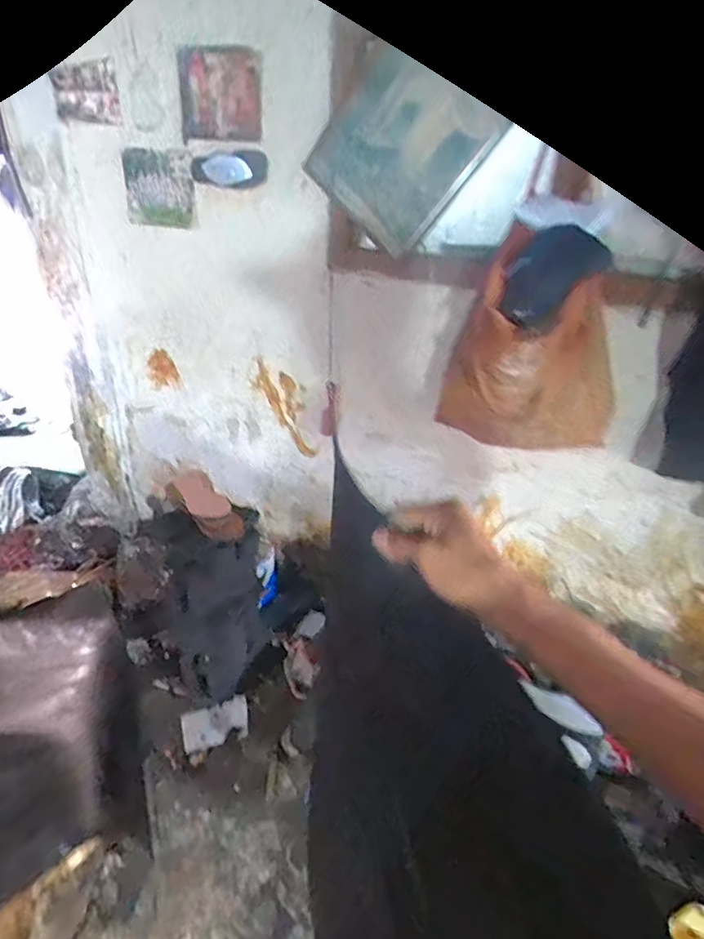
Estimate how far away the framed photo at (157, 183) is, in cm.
161.6
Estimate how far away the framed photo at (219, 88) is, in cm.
143.1
